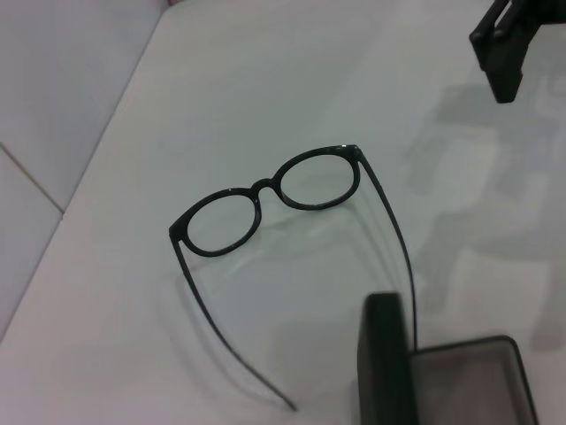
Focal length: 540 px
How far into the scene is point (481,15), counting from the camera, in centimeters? 48.3 centimeters
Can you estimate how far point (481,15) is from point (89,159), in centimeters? 38.5 centimeters
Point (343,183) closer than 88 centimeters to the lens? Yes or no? yes
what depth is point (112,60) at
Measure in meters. 0.583 meters
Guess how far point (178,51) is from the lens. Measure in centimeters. 61.9 centimeters
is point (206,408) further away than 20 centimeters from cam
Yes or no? yes
